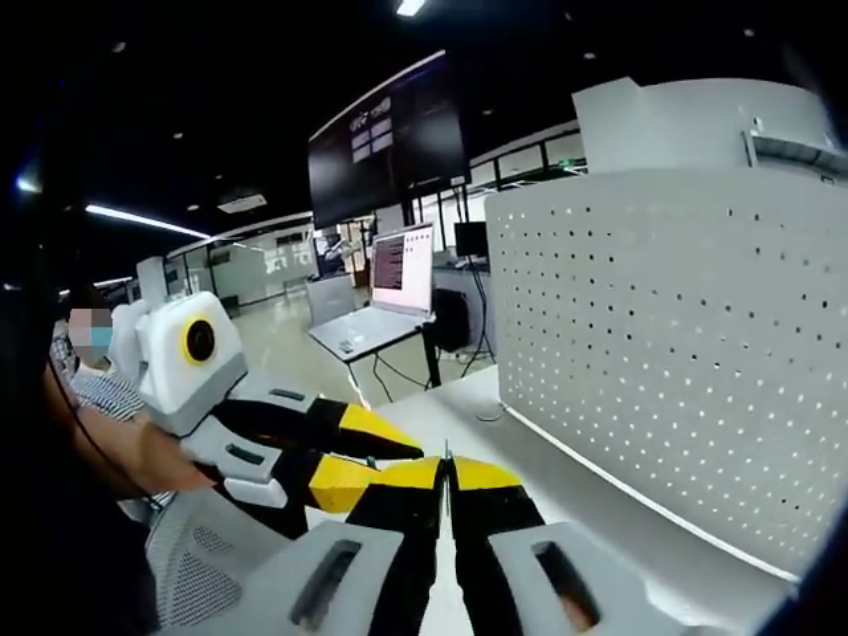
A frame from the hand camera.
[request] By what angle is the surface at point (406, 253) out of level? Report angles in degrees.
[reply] 79
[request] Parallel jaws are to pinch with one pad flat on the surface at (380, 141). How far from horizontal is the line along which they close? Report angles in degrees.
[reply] 1
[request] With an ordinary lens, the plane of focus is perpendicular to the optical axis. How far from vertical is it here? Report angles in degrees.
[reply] 15
